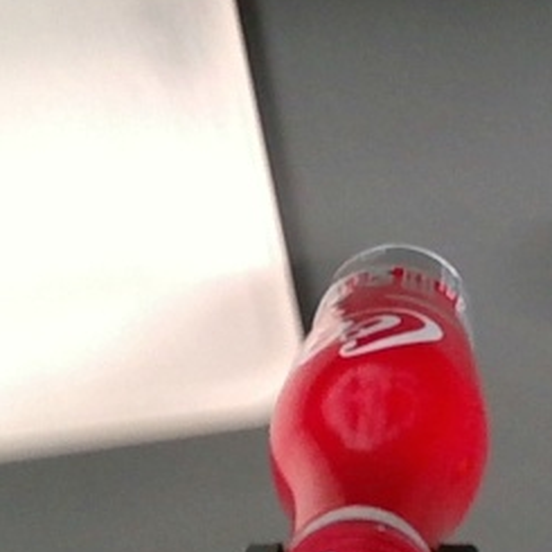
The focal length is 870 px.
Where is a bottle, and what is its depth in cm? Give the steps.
Position in the image: (379, 417)
Endpoints: (275, 485), (478, 485)
Size in pixels = 478 − 275 = 203 px
Actual size ≈ 4.4 cm
Distance = focal length × actual size / size in pixels = 870 × 4.4 / 203 = 18.9 cm
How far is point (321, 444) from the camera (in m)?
0.174
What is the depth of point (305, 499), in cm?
16.4
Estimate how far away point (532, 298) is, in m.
0.446
